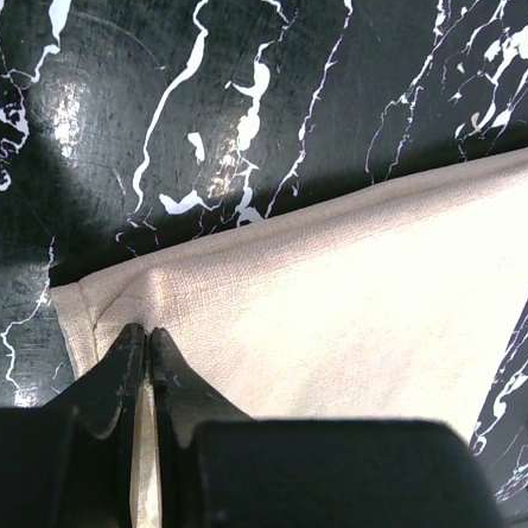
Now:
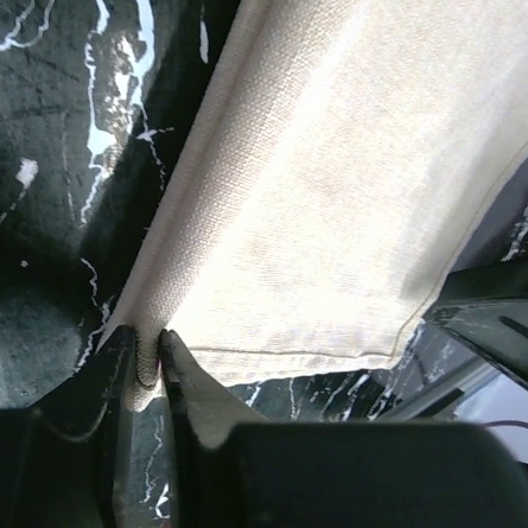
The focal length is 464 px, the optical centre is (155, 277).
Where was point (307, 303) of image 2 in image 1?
hidden
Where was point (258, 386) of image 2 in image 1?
hidden
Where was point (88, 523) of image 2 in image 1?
on the gripper
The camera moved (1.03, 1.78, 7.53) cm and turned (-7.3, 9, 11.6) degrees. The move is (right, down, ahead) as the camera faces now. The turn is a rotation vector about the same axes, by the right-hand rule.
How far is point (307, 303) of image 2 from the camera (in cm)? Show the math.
In image 1: hidden, so can't triangulate
Depth by eye ≈ 21.9 cm
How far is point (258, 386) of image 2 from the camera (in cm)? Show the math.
In image 1: hidden, so can't triangulate
Depth by eye ≈ 24.5 cm
